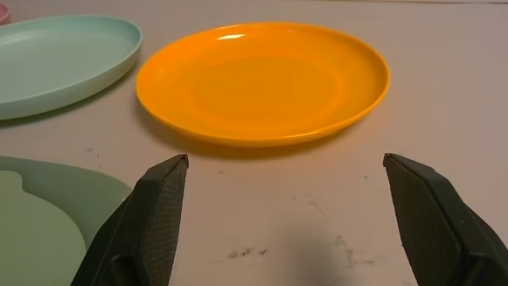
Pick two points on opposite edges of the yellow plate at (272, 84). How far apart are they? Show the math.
Physical size ≈ 18.7 cm
Edges: (136, 84), (388, 84)
Apparent size = 388 − 136 = 252 px
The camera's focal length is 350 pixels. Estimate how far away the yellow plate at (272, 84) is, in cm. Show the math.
Depth = focal length × physical size ÷ apparent size = 350 × 18.7 ÷ 252 = 26.0 cm
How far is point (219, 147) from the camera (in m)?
0.23
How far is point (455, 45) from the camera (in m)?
0.35
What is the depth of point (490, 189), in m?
0.20
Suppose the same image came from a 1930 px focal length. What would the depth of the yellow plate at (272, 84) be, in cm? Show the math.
Depth = focal length × physical size ÷ apparent size = 1930 × 18.7 ÷ 252 = 143.2 cm
